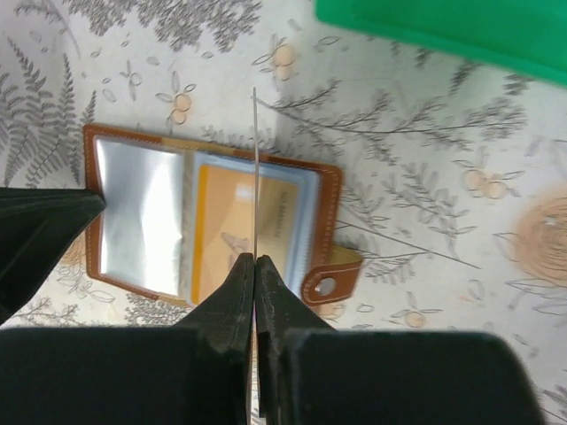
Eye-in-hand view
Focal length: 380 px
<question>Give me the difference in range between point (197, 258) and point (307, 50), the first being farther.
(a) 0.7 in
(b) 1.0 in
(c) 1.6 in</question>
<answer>c</answer>
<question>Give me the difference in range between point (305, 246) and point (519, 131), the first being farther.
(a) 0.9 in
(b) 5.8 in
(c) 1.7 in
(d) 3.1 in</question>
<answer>c</answer>
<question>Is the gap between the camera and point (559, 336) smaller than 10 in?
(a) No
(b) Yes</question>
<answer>b</answer>
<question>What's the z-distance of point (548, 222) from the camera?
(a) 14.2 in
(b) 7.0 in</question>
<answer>b</answer>
